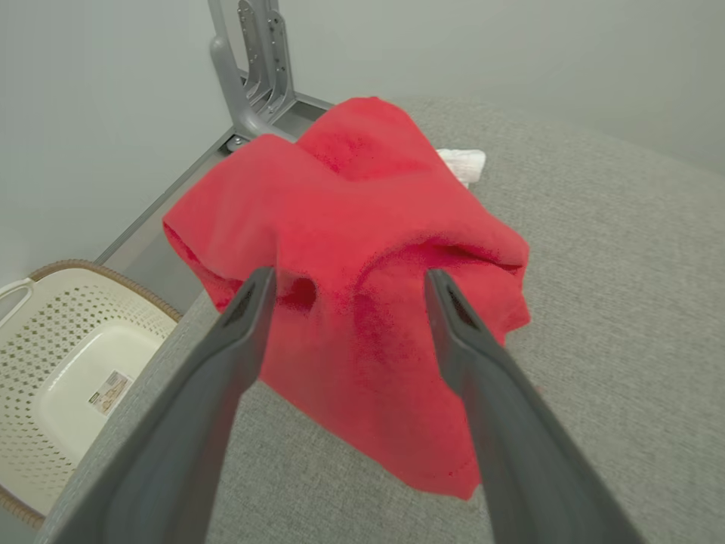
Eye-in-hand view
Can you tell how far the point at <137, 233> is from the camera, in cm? 59.0 centimetres
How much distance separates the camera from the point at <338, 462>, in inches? 7.1 inches
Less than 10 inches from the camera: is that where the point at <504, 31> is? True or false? false
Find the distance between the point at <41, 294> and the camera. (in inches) 18.2 inches
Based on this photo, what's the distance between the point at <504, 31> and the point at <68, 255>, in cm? 70.7 centimetres
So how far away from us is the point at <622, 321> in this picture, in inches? 8.6 inches
